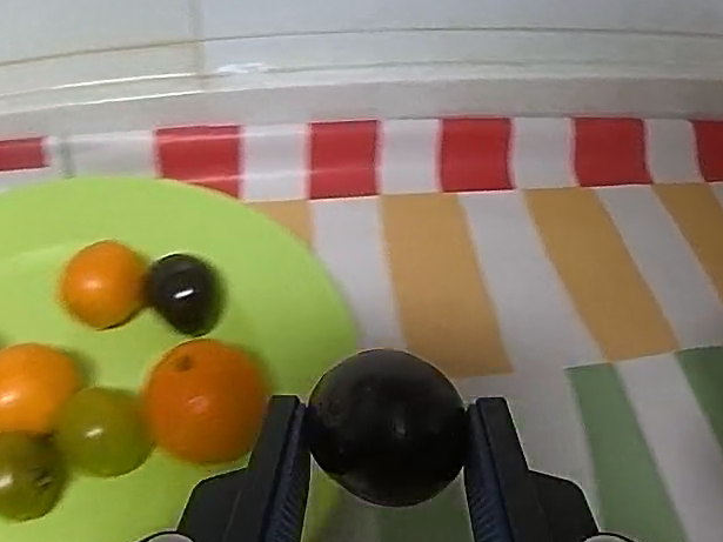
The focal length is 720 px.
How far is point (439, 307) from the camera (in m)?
0.289
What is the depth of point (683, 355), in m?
0.272
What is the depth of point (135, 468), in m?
0.218
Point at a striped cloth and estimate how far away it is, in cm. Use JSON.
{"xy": [651, 287], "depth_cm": 30.2}
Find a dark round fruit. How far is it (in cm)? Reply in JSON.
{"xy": [390, 430], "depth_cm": 11.1}
